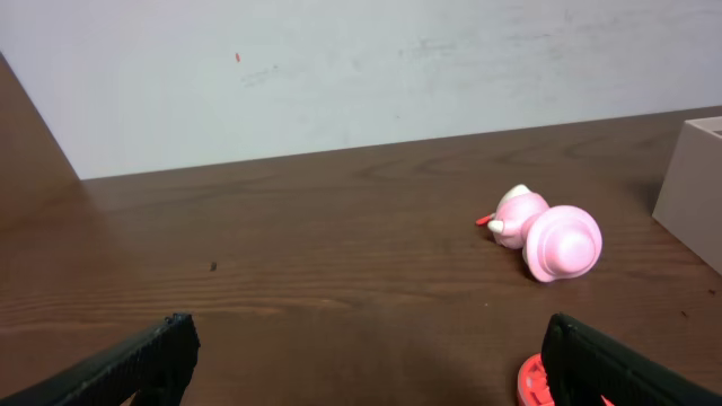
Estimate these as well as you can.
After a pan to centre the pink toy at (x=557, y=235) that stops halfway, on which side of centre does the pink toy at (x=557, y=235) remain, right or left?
right
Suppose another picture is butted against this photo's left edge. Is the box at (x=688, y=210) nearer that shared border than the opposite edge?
no
